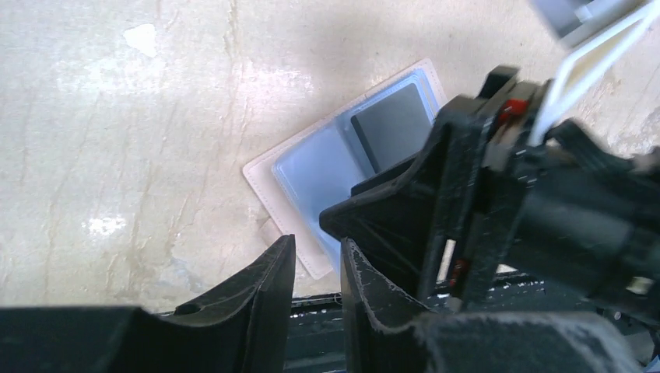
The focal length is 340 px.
Which sits further from the lens, the sleeve near (393, 124) or the point at (561, 29)?
I'd go with the sleeve near (393, 124).
Judging by depth only, is the point at (236, 80) nearer to the viewer than the point at (394, 82)? True or false?
true
Say how far the point at (493, 201) is from the sleeve near (393, 124).
roughly 140 millimetres
